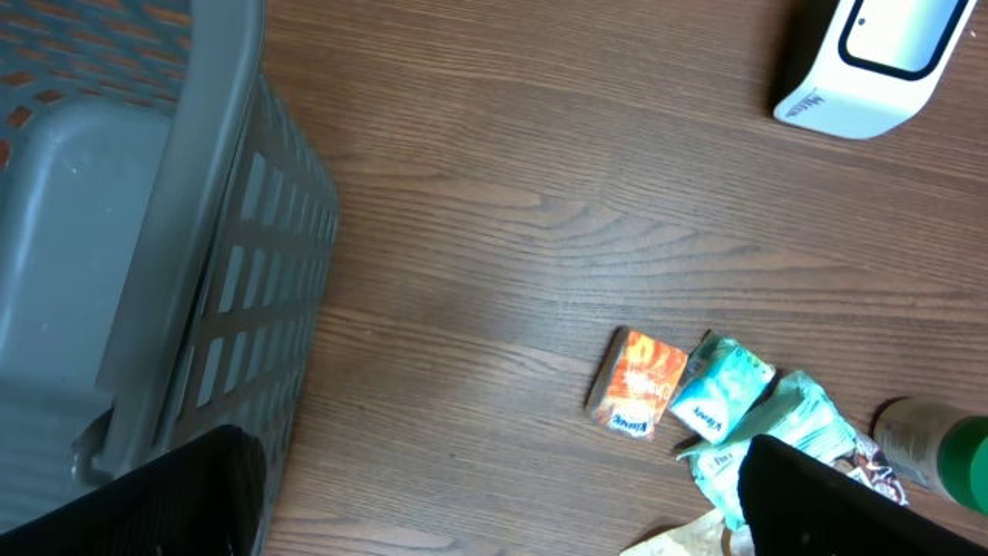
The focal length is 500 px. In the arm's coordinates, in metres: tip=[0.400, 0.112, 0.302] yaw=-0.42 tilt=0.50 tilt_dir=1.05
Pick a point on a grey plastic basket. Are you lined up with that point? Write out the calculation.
Grey plastic basket: pixel (170, 195)
Going straight down, the gripper lands at: (474, 336)
Gap right in the image ≈ -0.074 m
Gap up in the image ≈ 0.053 m
Image right, in the arm's axes = (cos(yaw), sin(yaw)) = (cos(-0.42), sin(-0.42)) = (0.913, -0.408)
Image up, in the arm's axes = (-sin(yaw), cos(yaw)) = (0.408, 0.913)
Move = gap right × image right + gap up × image up = -0.074 × (0.913, -0.408) + 0.053 × (0.408, 0.913) = (-0.046, 0.079) m
Target = tip + move = (0.400, 0.112) + (-0.046, 0.079) = (0.354, 0.191) m
Distance to move = √((-0.046)² + 0.079²) = 0.091 m
Lined up (within 0.02 m)? 0.091 ≥ 0.02, so no
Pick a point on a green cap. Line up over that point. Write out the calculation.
Green cap: pixel (965, 442)
Going straight down, the gripper lands at: (474, 336)
Gap right in the image ≈ 0.332 m
Gap up in the image ≈ -0.065 m
Image right, in the arm's axes = (cos(yaw), sin(yaw)) = (cos(-0.42), sin(-0.42)) = (0.913, -0.408)
Image up, in the arm's axes = (-sin(yaw), cos(yaw)) = (0.408, 0.913)
Move = gap right × image right + gap up × image up = 0.332 × (0.913, -0.408) + (-0.065) × (0.408, 0.913) = (0.277, -0.195) m
Target = tip + move = (0.400, 0.112) + (0.277, -0.195) = (0.677, -0.083) m
Distance to move = √(0.277² + (-0.195)²) = 0.339 m
Already lined up (within 0.02 m)? 0.339 ≥ 0.02, so no
